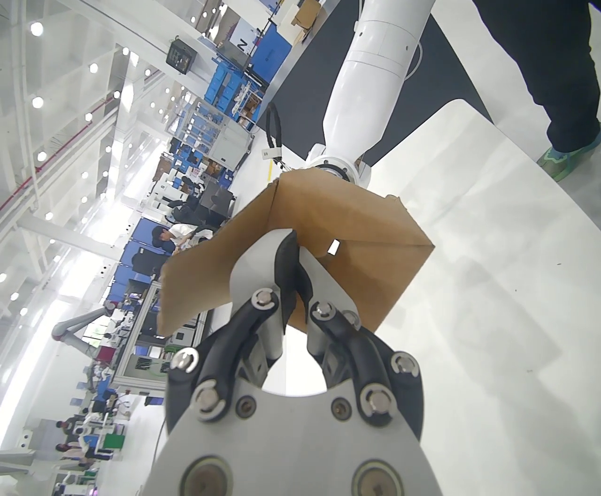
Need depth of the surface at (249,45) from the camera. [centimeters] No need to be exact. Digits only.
520
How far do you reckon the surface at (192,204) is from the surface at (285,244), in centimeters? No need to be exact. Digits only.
469
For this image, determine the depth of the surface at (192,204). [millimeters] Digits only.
4283
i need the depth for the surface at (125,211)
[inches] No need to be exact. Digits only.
248
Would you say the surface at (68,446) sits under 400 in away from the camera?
Yep.
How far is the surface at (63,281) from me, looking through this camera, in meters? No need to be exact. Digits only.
5.33
